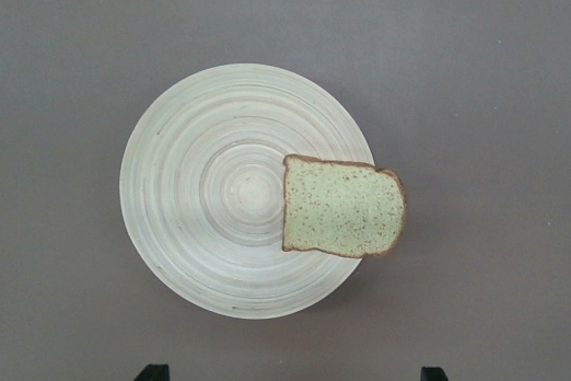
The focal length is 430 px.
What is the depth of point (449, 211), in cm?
54.0
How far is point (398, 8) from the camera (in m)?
0.485
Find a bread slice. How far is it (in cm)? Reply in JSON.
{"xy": [344, 207], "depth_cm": 48.3}
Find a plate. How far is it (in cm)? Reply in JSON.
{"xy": [202, 166], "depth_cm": 50.7}
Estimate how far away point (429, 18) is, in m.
0.488
